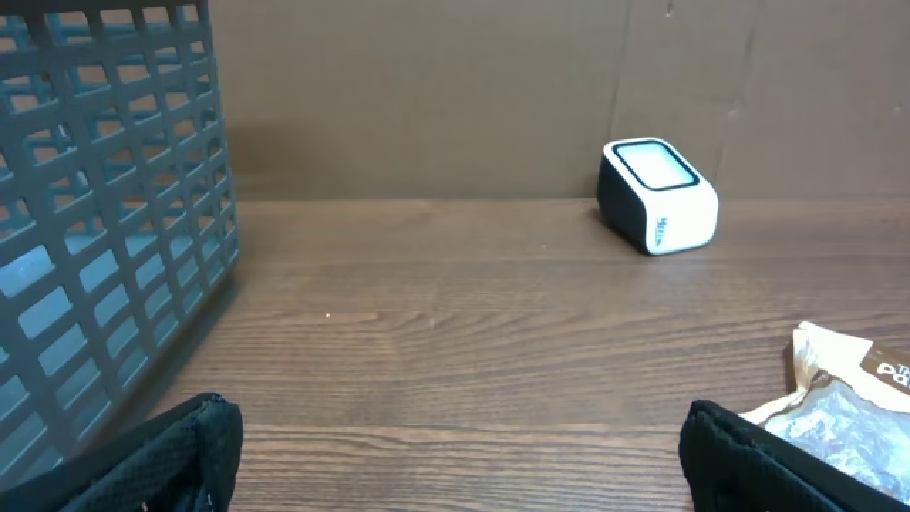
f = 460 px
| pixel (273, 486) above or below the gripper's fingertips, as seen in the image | Below. |
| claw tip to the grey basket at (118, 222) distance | 0.256 m. |
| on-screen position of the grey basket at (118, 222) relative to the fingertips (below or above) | Above. |
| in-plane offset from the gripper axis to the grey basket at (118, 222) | 0.190 m to the left / 0.024 m down. |
